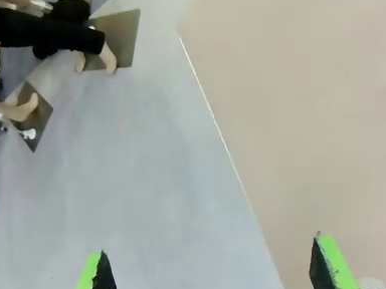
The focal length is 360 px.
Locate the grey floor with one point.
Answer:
[139, 145]

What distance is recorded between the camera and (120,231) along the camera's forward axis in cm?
143.5

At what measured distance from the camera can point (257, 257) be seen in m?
1.14

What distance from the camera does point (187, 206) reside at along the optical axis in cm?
129.1

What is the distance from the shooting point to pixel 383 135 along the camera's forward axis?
0.838 feet

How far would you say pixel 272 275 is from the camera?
1100 millimetres

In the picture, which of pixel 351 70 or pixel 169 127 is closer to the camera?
pixel 351 70

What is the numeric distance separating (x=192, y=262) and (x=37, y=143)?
3.454 ft

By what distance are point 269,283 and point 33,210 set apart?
4.108 feet

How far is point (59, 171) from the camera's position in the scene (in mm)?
1663

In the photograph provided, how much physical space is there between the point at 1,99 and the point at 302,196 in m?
2.19

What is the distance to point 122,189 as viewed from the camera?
4.749ft

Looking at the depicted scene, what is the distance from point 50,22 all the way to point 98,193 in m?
0.74

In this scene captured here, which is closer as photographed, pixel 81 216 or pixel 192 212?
pixel 192 212

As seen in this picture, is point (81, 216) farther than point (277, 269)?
Yes

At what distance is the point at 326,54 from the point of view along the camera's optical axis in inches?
11.14

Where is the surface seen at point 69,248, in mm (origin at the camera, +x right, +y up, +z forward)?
(-571, -483, 1580)

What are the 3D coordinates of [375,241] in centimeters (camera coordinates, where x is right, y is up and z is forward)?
(14.1, -7.6, 25.1)
